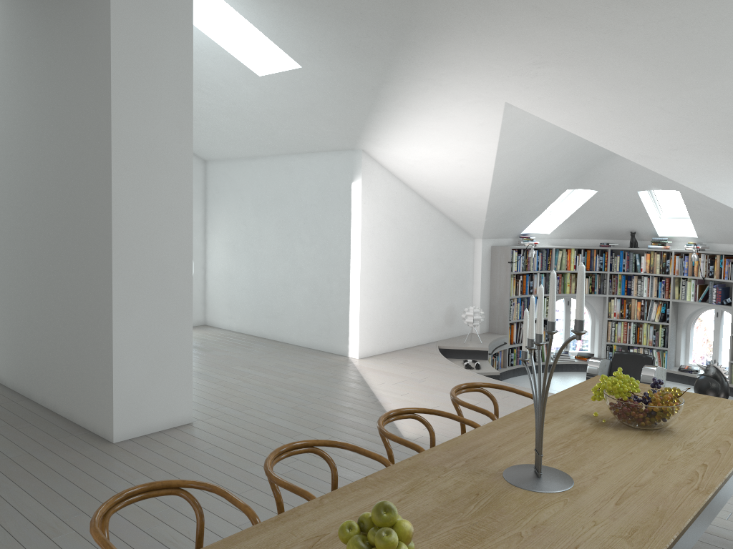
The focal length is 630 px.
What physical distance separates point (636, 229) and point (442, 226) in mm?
3364

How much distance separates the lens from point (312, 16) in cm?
542

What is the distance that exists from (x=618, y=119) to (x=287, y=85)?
3.33m

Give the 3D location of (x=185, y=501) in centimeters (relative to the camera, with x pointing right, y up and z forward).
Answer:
(-113, -153, 395)

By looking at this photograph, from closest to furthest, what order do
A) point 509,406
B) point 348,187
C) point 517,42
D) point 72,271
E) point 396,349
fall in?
point 517,42 → point 72,271 → point 509,406 → point 348,187 → point 396,349

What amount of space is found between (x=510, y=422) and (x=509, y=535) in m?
1.13

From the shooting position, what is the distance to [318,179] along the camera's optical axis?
27.4 feet

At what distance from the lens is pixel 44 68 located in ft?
18.2

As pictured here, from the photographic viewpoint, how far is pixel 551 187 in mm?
8774

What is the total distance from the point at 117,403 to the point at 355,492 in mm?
3254

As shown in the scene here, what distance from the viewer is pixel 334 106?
692 cm

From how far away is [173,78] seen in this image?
5.12 m

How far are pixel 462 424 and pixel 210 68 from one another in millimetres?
4913

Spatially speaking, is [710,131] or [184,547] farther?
[710,131]

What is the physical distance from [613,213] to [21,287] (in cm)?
814

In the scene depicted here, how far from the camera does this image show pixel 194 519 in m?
3.72

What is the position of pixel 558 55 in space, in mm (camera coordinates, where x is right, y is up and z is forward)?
(1500, 1564, 4953)

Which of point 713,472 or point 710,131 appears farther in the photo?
point 710,131

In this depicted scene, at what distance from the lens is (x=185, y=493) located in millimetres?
2526

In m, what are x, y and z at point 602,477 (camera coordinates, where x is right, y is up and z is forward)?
(0.92, -0.86, 2.47)

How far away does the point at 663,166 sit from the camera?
6.10m

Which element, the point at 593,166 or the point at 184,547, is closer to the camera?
the point at 184,547

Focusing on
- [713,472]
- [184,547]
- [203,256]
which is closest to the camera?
[713,472]
